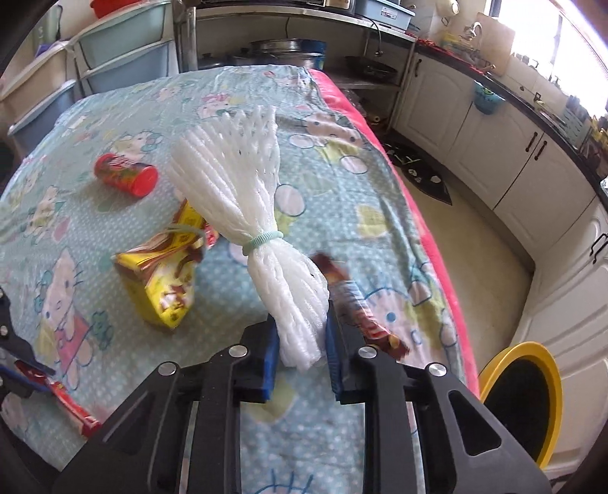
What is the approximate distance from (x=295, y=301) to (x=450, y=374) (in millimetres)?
70

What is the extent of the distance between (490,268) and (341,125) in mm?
1121

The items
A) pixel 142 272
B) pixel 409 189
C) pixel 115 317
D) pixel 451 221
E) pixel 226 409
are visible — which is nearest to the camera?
pixel 226 409

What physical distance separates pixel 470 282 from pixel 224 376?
1100 millimetres

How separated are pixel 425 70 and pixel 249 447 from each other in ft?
5.145

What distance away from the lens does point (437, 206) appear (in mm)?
1083

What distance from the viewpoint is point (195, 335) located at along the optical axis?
123 mm

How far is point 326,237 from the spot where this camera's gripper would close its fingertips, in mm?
66

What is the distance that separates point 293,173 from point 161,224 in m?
0.128

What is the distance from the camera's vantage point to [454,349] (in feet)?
0.405

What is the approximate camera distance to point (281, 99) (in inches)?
12.61

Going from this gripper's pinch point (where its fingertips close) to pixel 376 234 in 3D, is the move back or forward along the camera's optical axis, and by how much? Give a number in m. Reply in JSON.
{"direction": "forward", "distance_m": 0.050}

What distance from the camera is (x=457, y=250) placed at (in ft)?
3.055

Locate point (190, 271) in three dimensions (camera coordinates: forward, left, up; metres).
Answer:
(0.123, 0.064, -0.012)

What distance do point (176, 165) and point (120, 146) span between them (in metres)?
0.245

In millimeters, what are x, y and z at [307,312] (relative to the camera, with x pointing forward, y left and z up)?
(94, -2, -26)

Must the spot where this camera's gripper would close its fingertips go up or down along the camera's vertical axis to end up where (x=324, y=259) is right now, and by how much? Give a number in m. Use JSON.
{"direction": "up", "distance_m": 0.030}

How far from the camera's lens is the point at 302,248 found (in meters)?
0.167

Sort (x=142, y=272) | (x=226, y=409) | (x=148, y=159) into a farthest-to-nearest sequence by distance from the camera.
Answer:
(x=148, y=159), (x=142, y=272), (x=226, y=409)

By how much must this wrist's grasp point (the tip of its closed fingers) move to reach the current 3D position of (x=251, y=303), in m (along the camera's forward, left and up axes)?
(0.011, 0.032, 0.003)

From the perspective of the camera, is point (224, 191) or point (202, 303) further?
point (202, 303)

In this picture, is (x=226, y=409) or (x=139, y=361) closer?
(x=226, y=409)

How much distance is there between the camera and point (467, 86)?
0.746m

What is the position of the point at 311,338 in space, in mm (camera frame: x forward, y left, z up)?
(87, -4, -35)

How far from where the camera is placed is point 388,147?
1305 millimetres

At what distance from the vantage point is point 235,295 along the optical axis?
14.1 cm

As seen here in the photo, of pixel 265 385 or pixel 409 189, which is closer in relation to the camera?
pixel 265 385
